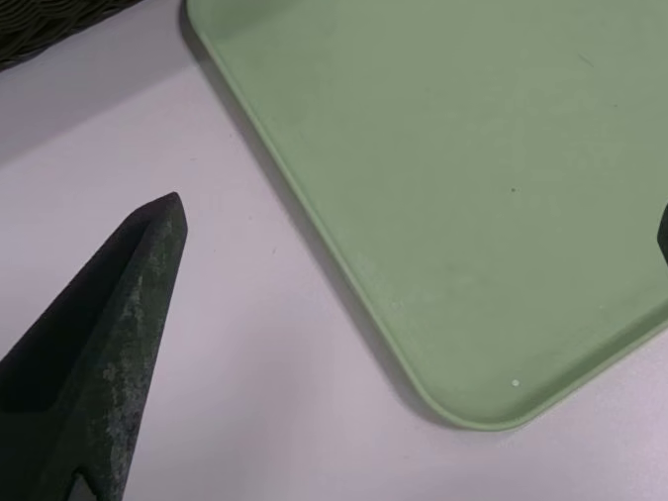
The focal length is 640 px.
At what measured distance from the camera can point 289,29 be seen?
12.75 inches

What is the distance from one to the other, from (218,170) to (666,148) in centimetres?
21.4

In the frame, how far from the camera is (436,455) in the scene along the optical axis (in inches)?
10.43

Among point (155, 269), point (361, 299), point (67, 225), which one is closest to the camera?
point (155, 269)

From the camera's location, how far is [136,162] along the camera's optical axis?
1.019 ft

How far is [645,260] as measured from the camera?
0.917 ft

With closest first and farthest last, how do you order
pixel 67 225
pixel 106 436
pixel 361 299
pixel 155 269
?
pixel 106 436
pixel 155 269
pixel 361 299
pixel 67 225

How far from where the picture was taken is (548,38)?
31.4 cm

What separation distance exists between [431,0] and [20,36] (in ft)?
0.662

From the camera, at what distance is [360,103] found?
1.017 feet

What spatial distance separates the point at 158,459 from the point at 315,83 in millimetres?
186

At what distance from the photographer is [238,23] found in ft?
1.072

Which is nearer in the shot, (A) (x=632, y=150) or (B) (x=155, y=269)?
(B) (x=155, y=269)

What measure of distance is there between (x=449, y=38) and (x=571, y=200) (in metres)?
0.102

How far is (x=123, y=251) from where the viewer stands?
0.102m

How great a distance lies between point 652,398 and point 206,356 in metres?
0.193

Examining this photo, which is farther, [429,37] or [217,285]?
[429,37]

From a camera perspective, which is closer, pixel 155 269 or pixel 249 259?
pixel 155 269

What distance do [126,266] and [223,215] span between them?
20.4 cm

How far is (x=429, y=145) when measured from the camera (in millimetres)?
302

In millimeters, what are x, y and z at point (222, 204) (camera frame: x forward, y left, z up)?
(302, 52, 22)

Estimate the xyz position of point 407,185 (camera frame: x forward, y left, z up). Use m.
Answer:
(0.297, -0.035, 0.030)

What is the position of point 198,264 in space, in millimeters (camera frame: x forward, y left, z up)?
(295, 61, -6)
